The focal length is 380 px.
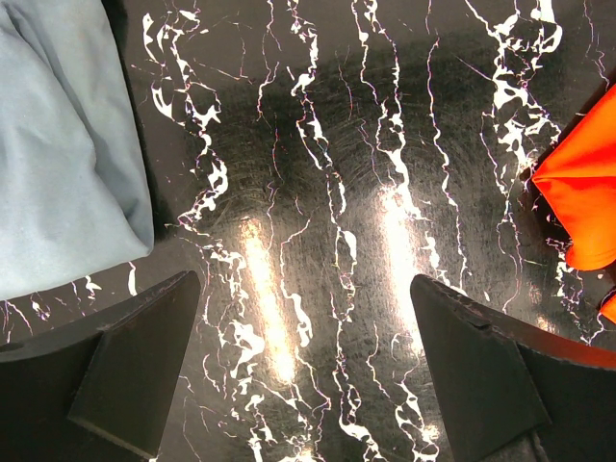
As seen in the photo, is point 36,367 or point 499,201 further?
point 499,201

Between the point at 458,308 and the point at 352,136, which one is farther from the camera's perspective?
the point at 352,136

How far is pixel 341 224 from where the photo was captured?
0.325 metres

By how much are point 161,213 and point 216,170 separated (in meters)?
0.061

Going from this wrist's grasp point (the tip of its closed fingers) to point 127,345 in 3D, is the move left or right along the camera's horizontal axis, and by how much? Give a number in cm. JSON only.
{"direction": "left", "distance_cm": 4.4}

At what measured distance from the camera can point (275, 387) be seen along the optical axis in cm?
35.7

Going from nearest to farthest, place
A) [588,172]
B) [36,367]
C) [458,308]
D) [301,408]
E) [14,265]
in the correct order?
[36,367] → [458,308] → [14,265] → [588,172] → [301,408]

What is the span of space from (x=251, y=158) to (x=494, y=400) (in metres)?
0.266

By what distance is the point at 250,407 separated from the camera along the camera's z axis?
1.184 ft

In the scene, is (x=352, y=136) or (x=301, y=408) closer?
(x=352, y=136)

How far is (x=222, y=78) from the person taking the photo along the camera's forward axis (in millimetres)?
300

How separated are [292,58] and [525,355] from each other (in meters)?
0.283

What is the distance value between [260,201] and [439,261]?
0.165 meters

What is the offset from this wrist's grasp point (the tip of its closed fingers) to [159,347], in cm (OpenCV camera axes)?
(-4.3, 1.5, -3.7)

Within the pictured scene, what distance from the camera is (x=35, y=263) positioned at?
0.884 ft

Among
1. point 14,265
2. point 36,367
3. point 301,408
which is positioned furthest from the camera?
point 301,408

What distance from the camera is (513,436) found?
0.076 m

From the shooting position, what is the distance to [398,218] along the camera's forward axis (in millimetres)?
324

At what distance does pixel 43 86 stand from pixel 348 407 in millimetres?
364

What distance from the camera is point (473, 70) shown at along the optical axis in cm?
29.8

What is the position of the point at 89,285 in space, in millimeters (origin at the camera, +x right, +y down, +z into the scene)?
(-198, 46, 335)

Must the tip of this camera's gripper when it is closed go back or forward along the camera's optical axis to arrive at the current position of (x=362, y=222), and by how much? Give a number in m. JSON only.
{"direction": "forward", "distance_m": 0.175}

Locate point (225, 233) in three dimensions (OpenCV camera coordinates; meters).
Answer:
(-0.073, -0.001, 0.326)

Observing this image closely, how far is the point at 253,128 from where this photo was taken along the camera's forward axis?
308 millimetres

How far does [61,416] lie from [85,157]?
255 millimetres

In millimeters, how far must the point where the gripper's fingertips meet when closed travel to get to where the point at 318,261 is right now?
182

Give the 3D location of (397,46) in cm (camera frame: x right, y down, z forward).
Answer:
(7.0, -14.9, 29.5)
